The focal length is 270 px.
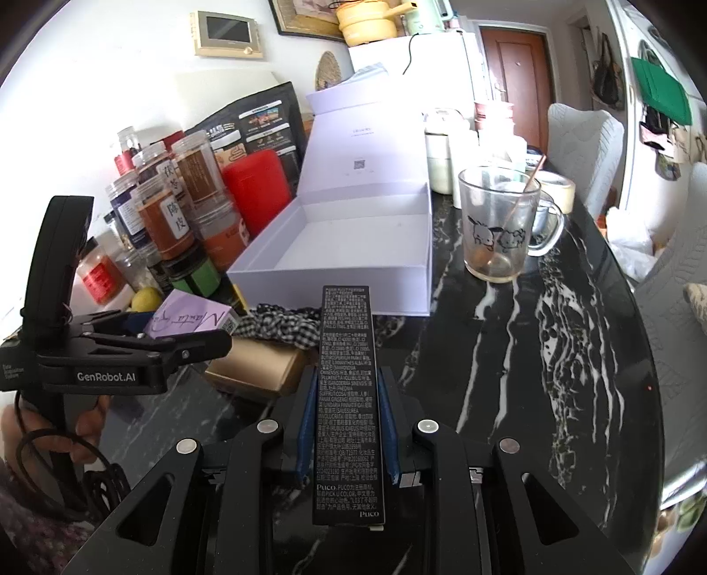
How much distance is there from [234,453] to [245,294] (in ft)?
0.88

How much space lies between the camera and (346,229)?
1.373 ft

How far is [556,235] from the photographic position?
0.732ft

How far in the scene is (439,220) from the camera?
0.39m

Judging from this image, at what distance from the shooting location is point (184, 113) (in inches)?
15.65

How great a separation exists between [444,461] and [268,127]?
0.55 meters

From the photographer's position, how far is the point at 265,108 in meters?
0.41

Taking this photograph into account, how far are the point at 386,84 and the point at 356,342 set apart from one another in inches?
20.26

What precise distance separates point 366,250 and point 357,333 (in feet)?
0.82

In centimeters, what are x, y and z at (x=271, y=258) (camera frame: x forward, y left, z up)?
(37.2, 10.8, 6.1)

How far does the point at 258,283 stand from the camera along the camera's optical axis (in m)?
0.29

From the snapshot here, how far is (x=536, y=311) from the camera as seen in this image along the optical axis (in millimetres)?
224

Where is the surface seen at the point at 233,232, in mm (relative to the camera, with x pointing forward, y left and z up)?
(371, 169, 103)

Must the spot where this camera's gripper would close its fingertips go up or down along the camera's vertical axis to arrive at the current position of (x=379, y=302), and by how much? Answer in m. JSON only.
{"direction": "up", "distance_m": 0.036}

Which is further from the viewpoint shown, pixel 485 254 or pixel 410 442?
pixel 485 254

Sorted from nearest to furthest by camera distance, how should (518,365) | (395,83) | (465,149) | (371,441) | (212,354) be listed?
1. (371,441)
2. (212,354)
3. (518,365)
4. (465,149)
5. (395,83)

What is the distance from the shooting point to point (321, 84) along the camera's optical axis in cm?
55.9

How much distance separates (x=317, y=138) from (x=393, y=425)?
524mm

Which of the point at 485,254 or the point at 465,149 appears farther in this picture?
the point at 465,149

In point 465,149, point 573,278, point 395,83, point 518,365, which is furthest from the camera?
point 395,83

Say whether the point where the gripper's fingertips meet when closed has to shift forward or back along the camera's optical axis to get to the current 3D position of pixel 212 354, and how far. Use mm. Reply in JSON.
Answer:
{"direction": "forward", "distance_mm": 21}

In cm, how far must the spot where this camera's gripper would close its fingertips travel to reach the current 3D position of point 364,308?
3.5

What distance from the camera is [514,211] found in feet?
0.65

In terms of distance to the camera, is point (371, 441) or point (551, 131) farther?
point (551, 131)

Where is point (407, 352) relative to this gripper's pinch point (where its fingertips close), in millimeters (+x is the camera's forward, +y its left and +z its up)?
(102, -51, -7)

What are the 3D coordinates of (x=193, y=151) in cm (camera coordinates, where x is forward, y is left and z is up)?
(29.4, 21.6, 21.1)

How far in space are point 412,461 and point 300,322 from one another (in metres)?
0.16
